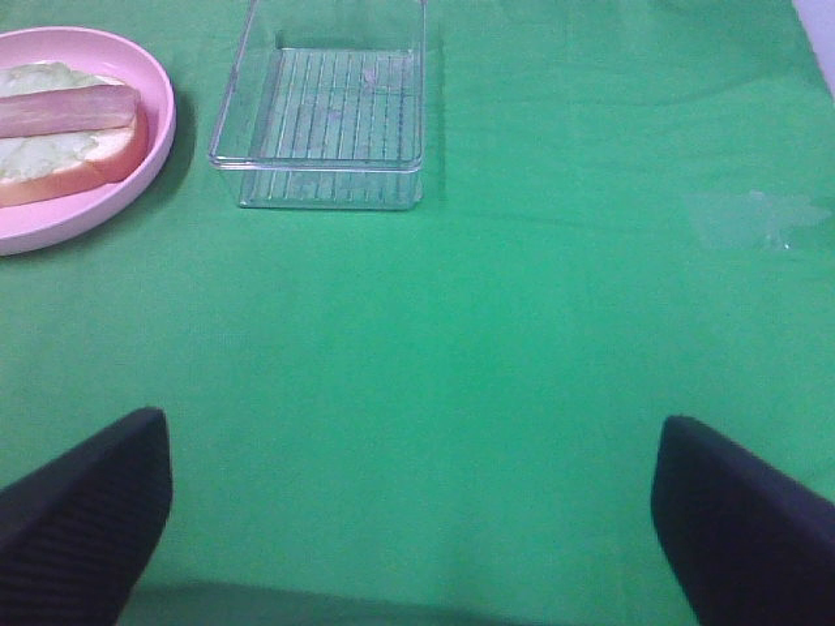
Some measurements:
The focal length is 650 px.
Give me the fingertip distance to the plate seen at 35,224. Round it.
39 centimetres
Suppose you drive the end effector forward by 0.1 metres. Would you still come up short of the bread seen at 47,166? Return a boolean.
true
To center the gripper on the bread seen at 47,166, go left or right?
left
